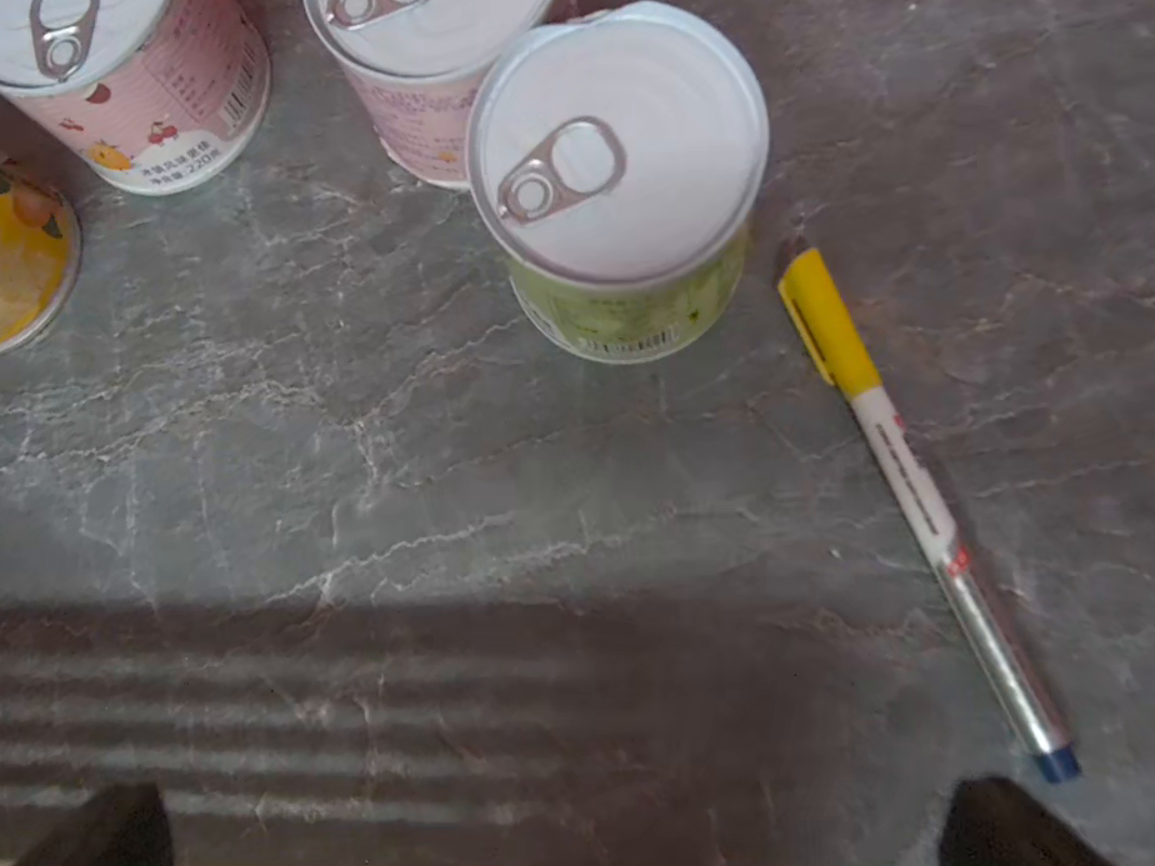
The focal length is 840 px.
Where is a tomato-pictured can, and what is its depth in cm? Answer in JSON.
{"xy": [618, 138], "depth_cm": 21.0}
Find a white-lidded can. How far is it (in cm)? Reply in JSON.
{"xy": [94, 18], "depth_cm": 24.7}
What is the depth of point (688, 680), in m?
0.23
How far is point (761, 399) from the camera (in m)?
0.25
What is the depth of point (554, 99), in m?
0.21
